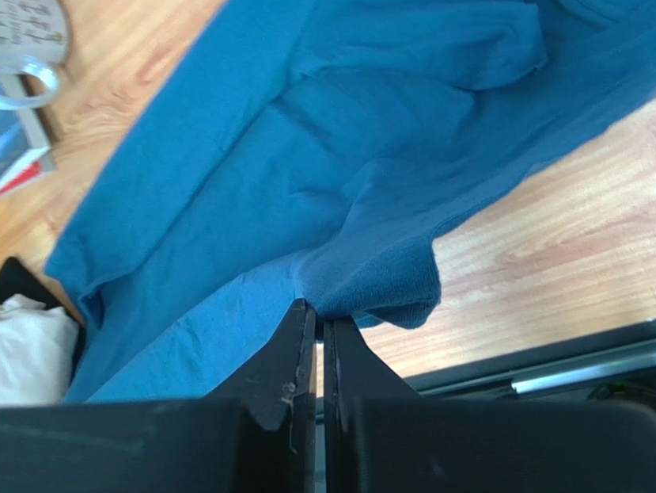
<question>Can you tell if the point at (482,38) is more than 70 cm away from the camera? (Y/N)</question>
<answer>N.</answer>
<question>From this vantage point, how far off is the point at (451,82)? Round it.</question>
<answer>36 cm.</answer>
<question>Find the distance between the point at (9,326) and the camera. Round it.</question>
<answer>59 cm.</answer>
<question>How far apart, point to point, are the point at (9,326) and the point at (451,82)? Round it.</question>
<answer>55 cm.</answer>
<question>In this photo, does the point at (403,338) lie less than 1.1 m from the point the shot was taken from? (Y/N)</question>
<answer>Y.</answer>
